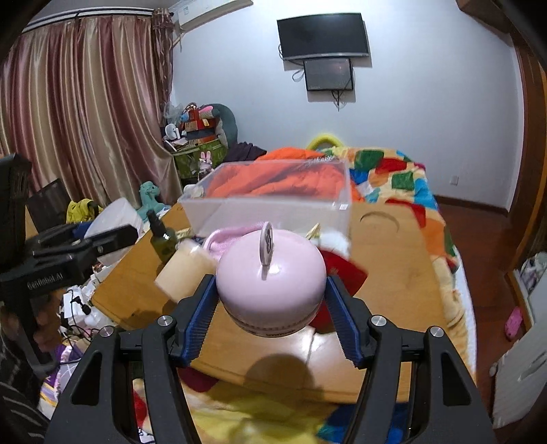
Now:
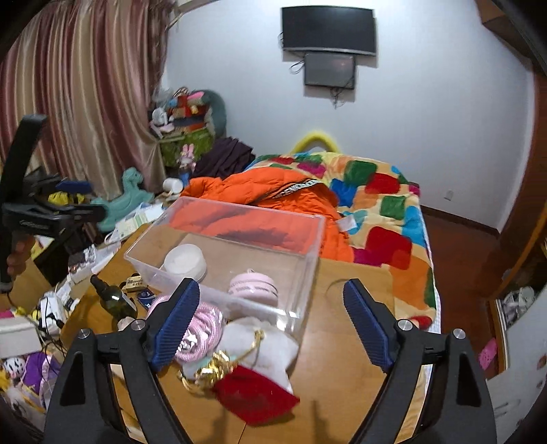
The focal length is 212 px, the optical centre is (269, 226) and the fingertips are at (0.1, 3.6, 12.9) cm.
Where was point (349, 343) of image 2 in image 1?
[391, 251]
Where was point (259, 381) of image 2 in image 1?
[328, 255]
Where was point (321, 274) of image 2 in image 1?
[354, 211]
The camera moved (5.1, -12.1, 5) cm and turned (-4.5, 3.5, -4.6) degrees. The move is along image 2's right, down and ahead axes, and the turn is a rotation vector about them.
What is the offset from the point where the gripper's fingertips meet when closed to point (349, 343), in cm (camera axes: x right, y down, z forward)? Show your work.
Same point in image 1: (391, 251)
Lens distortion: too large to triangulate
Depth by eye: about 22.7 cm
Right of the camera: about 10.3 cm
Down from the camera: about 15.0 cm
From the fingertips = (right, down, depth) - fingertips = (10.3, 15.0, 22.7) - (0.1, 3.6, 12.9) = (10.2, 11.4, 9.8) cm
Would closing now pinch that exact spot? no
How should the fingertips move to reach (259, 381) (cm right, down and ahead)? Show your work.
Same point in image 1: (328, 255)
Lens distortion: too large to triangulate
Depth by eye: about 14.8 cm
Right of the camera: about -0.9 cm
Down from the camera: about 13.5 cm
From the fingertips = (right, down, depth) - fingertips = (-0.9, 13.5, 14.8) - (0.1, 3.6, 12.9) = (-1.0, 9.9, 1.9) cm
Would closing now pinch that exact spot? no
